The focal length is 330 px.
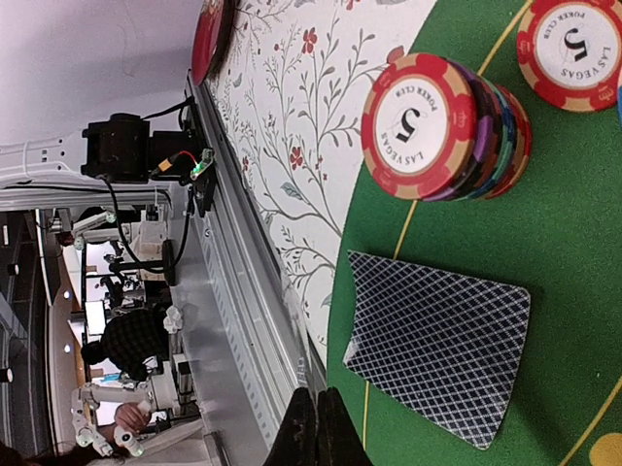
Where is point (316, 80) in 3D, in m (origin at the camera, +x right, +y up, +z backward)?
(0.002, 0.089, -0.182)

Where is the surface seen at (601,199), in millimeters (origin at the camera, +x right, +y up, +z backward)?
(76, 8, -64)

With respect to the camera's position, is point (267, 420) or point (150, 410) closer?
point (267, 420)

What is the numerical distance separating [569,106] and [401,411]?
134 mm

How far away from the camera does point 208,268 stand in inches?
15.87

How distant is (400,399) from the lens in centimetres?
12.4

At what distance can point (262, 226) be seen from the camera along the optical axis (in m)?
0.257

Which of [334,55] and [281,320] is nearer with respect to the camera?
[334,55]

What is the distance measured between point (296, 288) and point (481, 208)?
13.9 cm

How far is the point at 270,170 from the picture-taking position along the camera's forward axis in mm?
239

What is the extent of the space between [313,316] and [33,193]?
26.81 inches

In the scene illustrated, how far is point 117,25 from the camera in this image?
0.413 meters

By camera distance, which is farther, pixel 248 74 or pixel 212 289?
pixel 212 289

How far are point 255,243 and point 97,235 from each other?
3.854 ft

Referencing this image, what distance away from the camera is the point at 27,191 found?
1.671 feet

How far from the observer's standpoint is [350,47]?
0.153 meters

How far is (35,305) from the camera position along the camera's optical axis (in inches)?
132.88

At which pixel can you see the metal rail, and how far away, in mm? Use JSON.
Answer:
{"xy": [243, 320], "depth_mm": 308}
